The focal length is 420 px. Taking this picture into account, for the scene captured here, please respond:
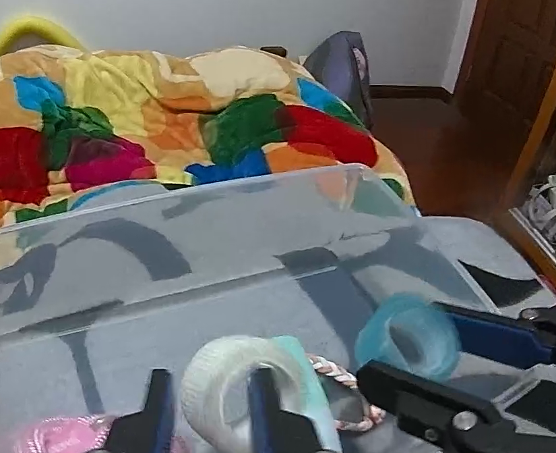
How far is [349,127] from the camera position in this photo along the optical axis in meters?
0.69

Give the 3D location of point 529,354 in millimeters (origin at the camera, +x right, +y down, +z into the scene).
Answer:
(97, 43, 130)

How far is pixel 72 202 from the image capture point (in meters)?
0.52

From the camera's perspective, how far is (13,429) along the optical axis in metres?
0.16

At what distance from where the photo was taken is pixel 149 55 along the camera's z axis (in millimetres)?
742

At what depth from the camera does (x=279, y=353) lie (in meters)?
0.13

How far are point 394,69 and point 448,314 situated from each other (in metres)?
2.22

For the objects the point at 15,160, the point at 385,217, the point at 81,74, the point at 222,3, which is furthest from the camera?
the point at 222,3

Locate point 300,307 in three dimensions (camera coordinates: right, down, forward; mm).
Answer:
(15, 49, 251)

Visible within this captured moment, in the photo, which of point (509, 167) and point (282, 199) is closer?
point (282, 199)

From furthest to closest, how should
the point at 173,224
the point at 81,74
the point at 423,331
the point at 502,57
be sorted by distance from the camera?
the point at 502,57
the point at 81,74
the point at 173,224
the point at 423,331

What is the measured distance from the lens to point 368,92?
170.3 centimetres

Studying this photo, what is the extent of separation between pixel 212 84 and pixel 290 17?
114.7 cm

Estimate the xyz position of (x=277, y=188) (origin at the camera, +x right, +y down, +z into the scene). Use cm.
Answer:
(0.0, -2.1, 22.9)

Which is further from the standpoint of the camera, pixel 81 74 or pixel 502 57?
pixel 502 57

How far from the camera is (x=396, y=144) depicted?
5.977ft

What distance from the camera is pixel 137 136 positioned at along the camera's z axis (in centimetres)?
68.3

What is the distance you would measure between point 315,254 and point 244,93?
0.53m

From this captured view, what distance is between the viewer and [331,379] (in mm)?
212

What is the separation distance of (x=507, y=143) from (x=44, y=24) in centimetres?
217.2

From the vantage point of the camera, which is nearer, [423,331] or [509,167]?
[423,331]

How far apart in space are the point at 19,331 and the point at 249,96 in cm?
61.4

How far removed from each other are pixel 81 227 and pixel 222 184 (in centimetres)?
7.4
